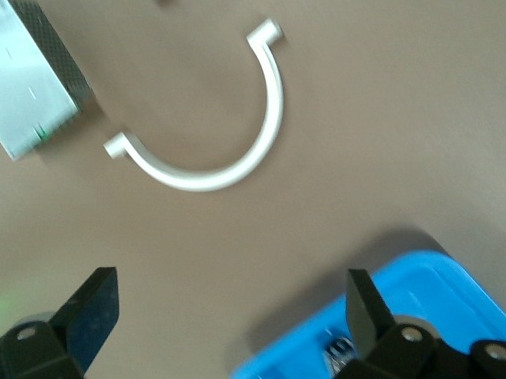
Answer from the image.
If you faced the camera, which of your ears, left or right, would be nearer to the white bracket?
right
For the white bracket to come early in a sideways sweep across the picture, which side should the sweep start on, right or left?
left
Which side of the photo is the grey metal box at (5, 51) on, left or right?
left
